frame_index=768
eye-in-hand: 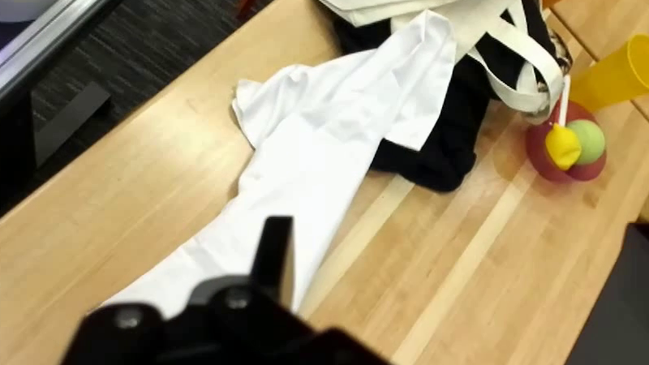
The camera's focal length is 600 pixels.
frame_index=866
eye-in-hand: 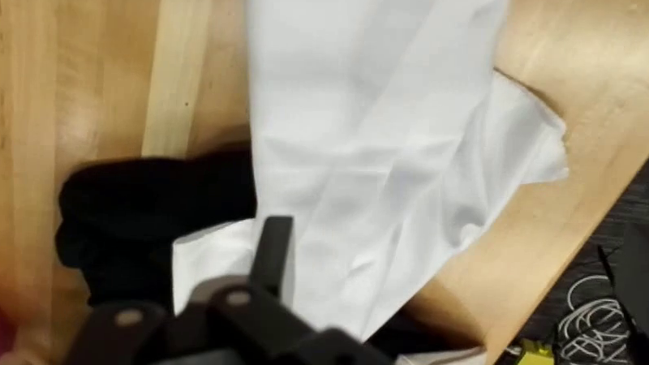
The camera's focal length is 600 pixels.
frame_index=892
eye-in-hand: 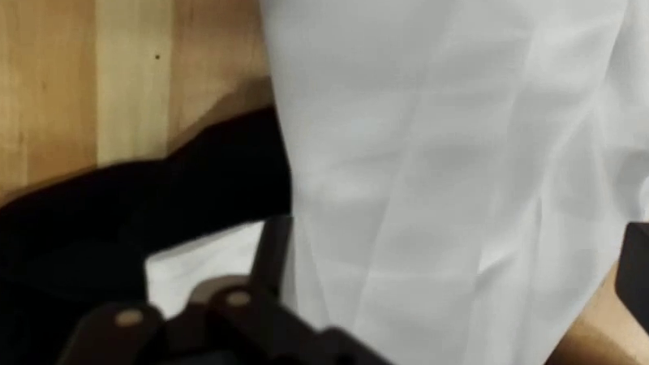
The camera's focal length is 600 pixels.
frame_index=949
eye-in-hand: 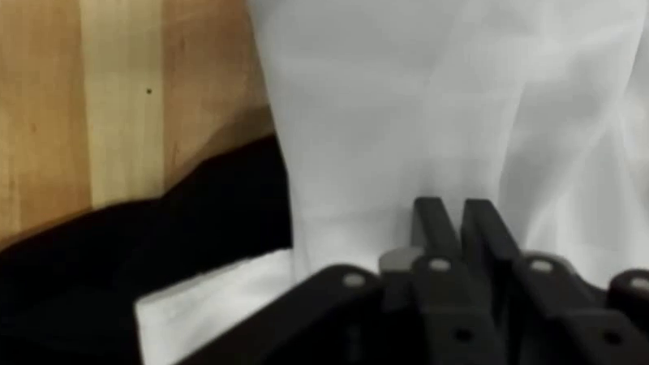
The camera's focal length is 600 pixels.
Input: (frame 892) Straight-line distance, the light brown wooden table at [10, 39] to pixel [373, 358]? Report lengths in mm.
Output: 192
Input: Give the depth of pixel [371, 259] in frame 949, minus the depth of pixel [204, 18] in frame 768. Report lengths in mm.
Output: -1635
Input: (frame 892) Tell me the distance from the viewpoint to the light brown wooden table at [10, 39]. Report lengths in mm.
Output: 218
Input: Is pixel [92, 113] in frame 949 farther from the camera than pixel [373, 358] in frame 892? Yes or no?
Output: Yes.
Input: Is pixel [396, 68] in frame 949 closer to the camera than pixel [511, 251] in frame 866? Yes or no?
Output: Yes.
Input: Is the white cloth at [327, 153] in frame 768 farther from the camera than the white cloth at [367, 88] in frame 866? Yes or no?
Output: Yes.
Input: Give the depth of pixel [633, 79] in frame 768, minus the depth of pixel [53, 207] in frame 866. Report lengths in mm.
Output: 392
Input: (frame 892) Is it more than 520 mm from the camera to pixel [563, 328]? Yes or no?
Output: No.
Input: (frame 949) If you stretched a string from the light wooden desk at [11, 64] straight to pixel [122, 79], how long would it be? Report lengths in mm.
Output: 37
